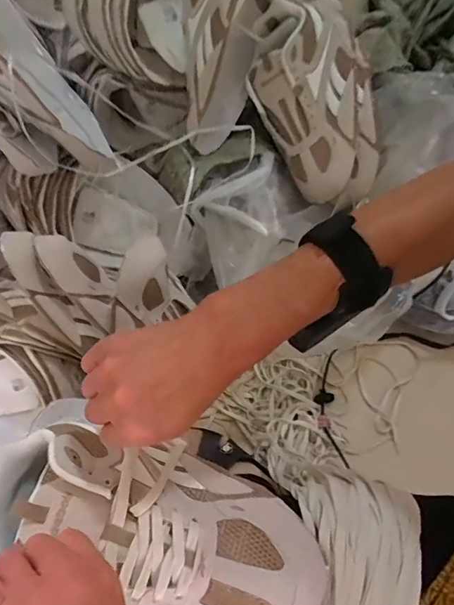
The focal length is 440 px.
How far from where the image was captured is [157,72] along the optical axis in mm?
717

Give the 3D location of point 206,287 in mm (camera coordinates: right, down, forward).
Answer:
(-37, -22, 791)

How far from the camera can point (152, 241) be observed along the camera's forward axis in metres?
0.611

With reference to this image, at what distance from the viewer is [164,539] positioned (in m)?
0.292

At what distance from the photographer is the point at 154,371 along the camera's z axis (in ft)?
0.823

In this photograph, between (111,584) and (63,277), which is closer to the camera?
(111,584)

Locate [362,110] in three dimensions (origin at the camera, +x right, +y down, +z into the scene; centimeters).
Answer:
(20.0, -27.7, 70.9)

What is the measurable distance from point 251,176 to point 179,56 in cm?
21.2

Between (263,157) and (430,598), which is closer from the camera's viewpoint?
(430,598)

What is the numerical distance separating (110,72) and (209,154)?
7.44 inches

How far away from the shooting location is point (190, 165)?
702 millimetres

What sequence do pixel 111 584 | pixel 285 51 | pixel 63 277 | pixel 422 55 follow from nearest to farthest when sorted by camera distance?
pixel 111 584 < pixel 63 277 < pixel 285 51 < pixel 422 55

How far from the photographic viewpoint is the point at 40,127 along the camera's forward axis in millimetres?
641

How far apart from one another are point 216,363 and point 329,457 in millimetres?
513

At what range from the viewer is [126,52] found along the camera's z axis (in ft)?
2.206

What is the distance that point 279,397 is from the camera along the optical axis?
0.722 metres

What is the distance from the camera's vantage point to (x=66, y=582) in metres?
0.212

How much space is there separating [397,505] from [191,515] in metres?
0.173

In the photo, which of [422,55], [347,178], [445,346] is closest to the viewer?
[347,178]

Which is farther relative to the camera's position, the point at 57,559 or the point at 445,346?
the point at 445,346

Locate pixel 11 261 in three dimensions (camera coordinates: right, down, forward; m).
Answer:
(-0.286, -0.050, 0.583)

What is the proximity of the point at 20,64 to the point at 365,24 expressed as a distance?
0.590 meters

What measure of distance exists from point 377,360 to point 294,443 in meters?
0.224
